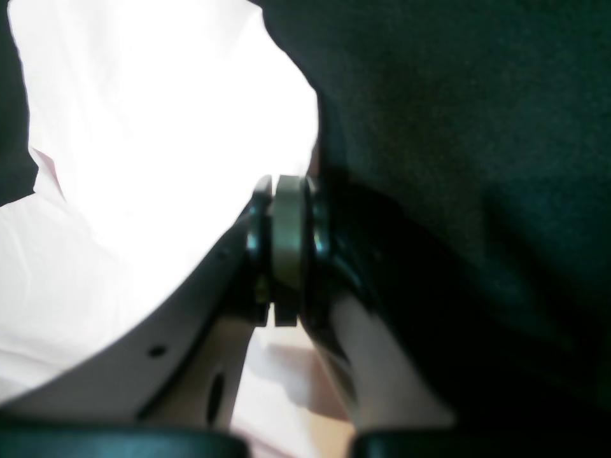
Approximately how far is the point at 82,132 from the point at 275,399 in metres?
0.179

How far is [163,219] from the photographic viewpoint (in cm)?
17.8

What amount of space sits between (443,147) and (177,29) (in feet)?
0.394

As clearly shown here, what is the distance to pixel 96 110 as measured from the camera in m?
0.185

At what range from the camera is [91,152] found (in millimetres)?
195

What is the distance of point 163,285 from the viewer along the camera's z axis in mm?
188

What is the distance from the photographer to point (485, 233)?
0.109m

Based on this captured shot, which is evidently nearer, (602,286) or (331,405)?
(602,286)

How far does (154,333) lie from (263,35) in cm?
11.3

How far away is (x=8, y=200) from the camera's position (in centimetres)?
25.7

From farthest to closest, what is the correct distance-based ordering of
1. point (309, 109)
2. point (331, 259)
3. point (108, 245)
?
1. point (108, 245)
2. point (309, 109)
3. point (331, 259)

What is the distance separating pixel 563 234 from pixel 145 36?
18.0cm

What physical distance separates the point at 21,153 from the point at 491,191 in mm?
286

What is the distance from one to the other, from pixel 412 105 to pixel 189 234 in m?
0.116

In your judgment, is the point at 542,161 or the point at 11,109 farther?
the point at 11,109

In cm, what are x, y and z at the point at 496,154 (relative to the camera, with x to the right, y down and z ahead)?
(5.6, -2.2, 10.3)

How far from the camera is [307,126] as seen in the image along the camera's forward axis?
12.8 centimetres

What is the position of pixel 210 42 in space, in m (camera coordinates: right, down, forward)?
(-0.039, -0.076, 0.141)

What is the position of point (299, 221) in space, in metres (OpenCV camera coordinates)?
(-0.002, -0.002, 0.093)

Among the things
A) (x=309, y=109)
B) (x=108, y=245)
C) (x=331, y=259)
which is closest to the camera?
(x=331, y=259)

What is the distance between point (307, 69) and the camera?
0.124 metres

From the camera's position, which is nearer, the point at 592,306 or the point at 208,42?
the point at 592,306

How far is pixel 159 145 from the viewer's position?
0.168m
